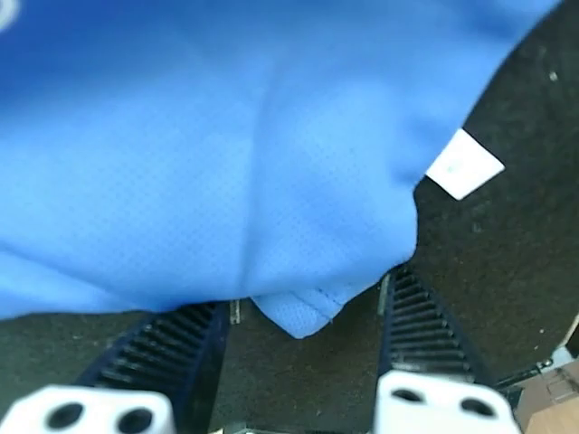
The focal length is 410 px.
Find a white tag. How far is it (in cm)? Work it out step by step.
Position in the image: (464, 165)
Edge pixels: (447, 191), (483, 147)
Size in the image = sqrt((483 - 447)^2 + (191 - 147)^2) = 57 px
Physical size ≈ 1.5 cm
Distance = focal length * physical size / size in the image = 410 * 1.5 / 57 = 10.8 cm
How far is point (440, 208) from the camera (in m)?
0.118
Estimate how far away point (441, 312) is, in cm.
9.9
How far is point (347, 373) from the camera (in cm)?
15.1
